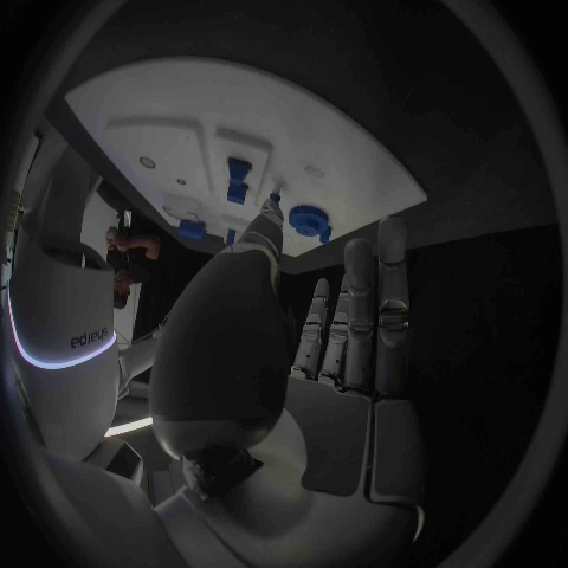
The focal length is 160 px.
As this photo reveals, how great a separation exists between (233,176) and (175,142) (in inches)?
2.69

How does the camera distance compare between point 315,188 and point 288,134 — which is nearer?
point 288,134

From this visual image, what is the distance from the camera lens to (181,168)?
149mm

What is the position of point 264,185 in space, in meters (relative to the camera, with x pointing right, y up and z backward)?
(-0.027, 0.101, -0.186)

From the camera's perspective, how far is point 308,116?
0.09 m

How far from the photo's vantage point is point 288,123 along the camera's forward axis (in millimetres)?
103

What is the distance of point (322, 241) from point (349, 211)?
6.8 centimetres

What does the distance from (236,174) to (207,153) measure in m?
0.04

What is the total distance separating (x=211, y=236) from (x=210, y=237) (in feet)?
0.05

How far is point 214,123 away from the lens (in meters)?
0.11

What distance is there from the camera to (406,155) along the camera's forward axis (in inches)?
3.85

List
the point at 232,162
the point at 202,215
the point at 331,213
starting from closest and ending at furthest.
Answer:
1. the point at 232,162
2. the point at 331,213
3. the point at 202,215

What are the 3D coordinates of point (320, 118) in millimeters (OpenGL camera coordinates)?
(25, 99, -94)

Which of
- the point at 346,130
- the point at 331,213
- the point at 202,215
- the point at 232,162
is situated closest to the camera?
the point at 346,130

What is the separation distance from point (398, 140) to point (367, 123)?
2.8 centimetres

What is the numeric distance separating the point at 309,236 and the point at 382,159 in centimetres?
15.3

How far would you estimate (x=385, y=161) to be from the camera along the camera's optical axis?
0.362ft

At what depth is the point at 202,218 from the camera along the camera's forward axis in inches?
12.37

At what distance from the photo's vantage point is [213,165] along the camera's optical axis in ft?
0.52

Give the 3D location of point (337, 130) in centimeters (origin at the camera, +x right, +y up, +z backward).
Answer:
(4.0, 9.6, -10.0)

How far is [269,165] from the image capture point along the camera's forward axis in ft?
0.50

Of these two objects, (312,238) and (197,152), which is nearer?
(197,152)

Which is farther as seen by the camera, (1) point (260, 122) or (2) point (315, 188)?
(2) point (315, 188)
